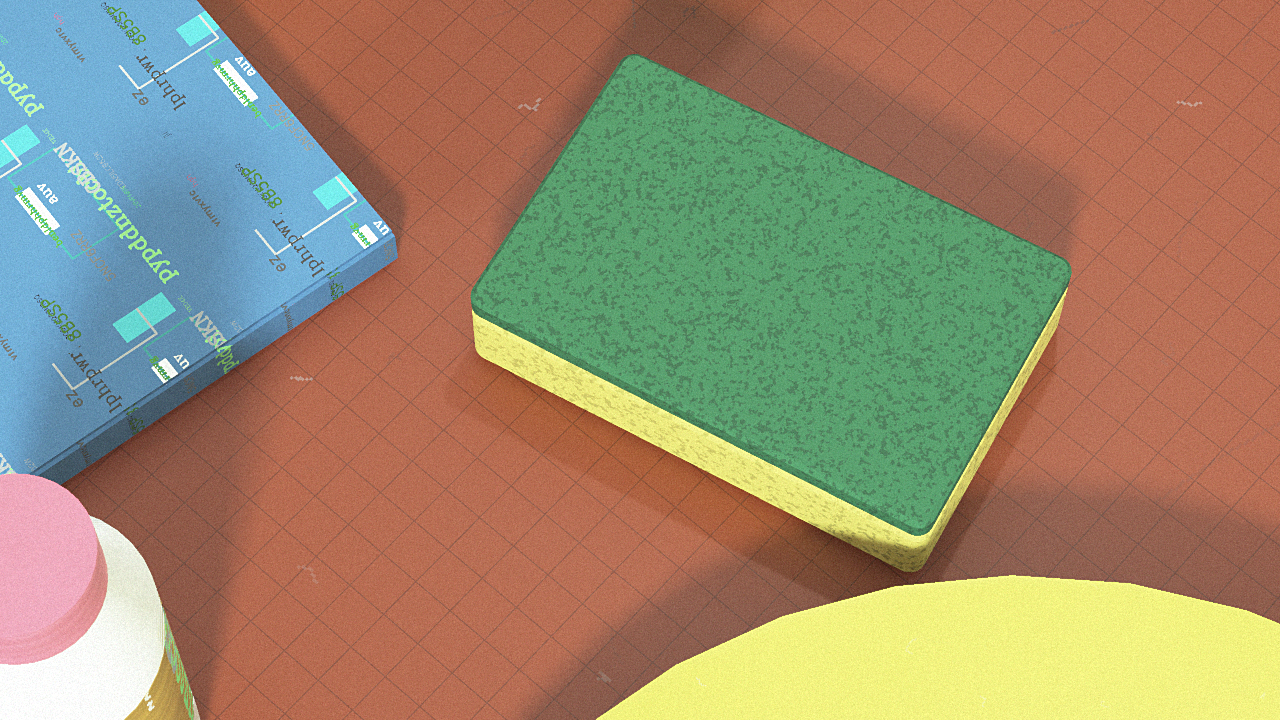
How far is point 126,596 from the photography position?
570mm

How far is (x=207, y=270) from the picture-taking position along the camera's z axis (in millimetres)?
673

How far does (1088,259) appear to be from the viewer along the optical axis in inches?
27.06

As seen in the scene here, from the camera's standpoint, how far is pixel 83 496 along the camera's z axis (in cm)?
66.2

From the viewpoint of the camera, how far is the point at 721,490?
26.13 inches

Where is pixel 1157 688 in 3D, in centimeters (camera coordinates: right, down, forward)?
(9.9, 6.3, 62.6)

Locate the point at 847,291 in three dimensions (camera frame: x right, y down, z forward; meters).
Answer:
(0.042, -0.014, 0.655)

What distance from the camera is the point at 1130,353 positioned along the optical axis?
67.8cm

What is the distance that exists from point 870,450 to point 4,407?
0.573 feet

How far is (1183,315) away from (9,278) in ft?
0.80

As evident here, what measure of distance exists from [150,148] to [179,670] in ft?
0.43

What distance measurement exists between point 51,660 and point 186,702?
6.0cm

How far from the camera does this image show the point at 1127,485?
0.67 meters

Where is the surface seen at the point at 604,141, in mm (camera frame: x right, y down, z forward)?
(-7, -45, 670)

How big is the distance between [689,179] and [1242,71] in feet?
0.43

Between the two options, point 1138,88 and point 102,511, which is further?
point 1138,88

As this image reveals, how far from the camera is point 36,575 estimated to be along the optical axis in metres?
0.55

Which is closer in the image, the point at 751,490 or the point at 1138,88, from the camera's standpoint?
the point at 751,490

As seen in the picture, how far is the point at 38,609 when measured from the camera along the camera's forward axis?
1.796 ft

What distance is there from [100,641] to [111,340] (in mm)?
116
